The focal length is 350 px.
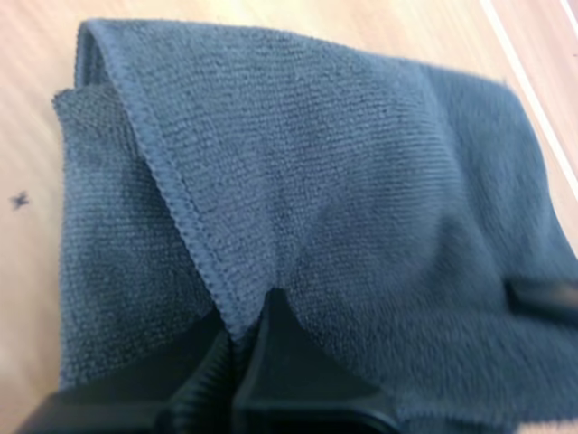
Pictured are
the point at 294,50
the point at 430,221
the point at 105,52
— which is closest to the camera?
the point at 105,52

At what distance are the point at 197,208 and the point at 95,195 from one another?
0.032 meters

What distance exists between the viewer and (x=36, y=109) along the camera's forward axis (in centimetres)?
11.3

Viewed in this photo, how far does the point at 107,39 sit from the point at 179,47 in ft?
0.065

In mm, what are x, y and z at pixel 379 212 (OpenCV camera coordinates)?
(35, -1, 144)

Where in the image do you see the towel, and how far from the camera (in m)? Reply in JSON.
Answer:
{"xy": [379, 181], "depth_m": 0.143}

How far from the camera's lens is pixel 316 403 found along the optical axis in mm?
49

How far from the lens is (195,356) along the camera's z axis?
7.4 cm

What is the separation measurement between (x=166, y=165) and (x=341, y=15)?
0.148 meters

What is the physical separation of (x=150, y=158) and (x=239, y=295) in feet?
0.151

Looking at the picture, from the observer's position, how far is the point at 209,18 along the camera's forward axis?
0.497ft

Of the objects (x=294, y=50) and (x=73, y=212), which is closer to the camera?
(x=73, y=212)

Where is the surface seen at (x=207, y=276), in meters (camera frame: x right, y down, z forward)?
(-0.025, 0.017, 0.098)

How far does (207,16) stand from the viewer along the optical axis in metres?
0.151

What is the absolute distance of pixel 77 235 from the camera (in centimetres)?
10.2

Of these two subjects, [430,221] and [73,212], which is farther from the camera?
[430,221]

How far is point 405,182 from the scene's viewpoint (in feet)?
0.479

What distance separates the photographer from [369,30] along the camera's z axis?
0.659ft
